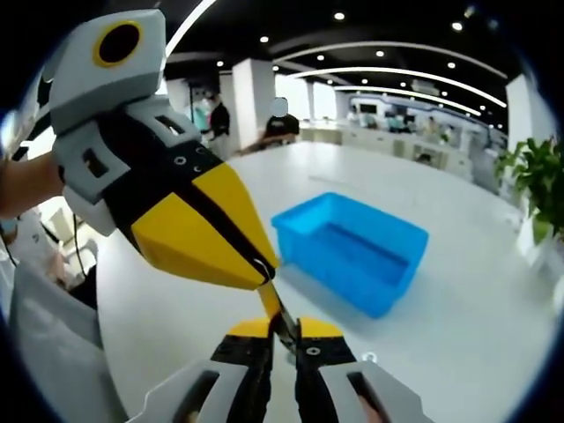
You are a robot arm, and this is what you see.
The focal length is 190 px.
Q: From this vantage point, how far off is the blue container near [343, 283], in mm?
A: 182 millimetres
Q: Along the viewing direction, how far away is the tweezers near [273, 304], in mm?
A: 87 millimetres
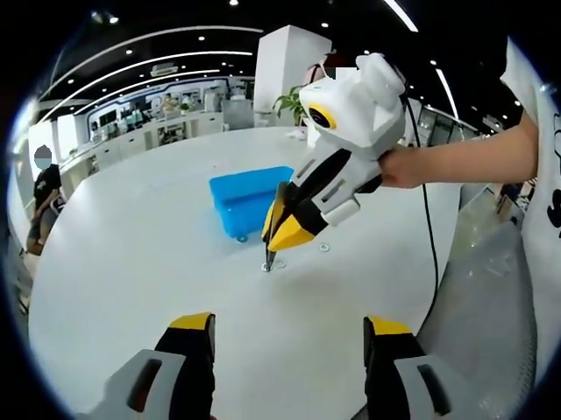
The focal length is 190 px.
Q: From this vantage point, how far off is the small washer near [267, 267], in mm?
A: 234 millimetres
Q: Along the viewing direction, how far away is point [223, 120], in mm?
A: 2026 millimetres
